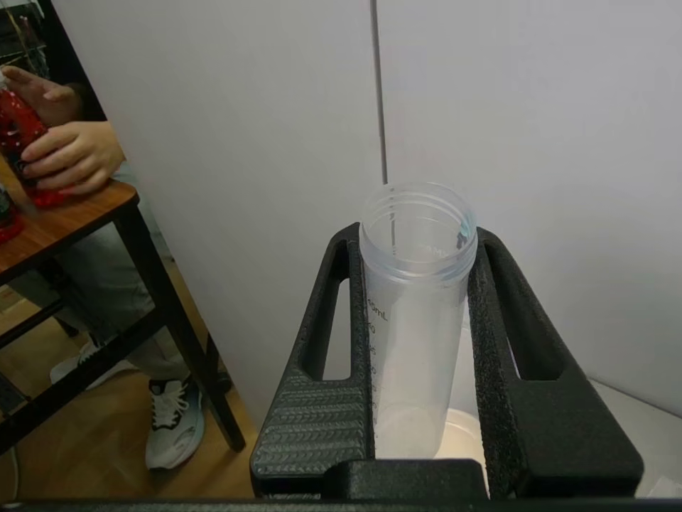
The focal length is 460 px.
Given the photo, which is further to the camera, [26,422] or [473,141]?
[26,422]

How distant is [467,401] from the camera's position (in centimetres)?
34.6

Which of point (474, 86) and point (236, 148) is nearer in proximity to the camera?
point (474, 86)

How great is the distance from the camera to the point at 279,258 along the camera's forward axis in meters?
0.579

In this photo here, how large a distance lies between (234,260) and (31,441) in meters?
1.131

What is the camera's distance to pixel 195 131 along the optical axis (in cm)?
51.5

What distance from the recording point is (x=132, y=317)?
89.1 centimetres

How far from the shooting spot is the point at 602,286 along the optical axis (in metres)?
0.298

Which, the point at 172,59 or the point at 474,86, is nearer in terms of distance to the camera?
the point at 474,86

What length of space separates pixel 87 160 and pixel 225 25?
0.388 m

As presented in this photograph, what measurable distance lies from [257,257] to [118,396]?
107.8 cm

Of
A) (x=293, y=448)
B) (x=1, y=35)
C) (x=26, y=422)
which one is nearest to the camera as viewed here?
(x=293, y=448)

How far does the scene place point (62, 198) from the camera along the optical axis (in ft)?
2.262

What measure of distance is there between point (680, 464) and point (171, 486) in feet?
3.941

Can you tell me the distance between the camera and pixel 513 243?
32.5 centimetres

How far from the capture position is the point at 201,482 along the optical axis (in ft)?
3.922

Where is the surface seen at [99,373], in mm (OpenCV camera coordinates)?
(-392, 191, 778)

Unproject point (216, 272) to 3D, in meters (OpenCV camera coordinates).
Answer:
(-0.193, 0.026, 0.736)

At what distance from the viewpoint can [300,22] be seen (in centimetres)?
33.4

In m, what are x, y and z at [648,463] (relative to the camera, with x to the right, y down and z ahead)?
(0.210, 0.142, 0.296)

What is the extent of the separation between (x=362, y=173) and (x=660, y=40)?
0.756 ft

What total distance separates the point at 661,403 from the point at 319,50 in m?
0.364

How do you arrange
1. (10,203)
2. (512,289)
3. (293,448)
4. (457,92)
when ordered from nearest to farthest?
(293,448) → (512,289) → (457,92) → (10,203)
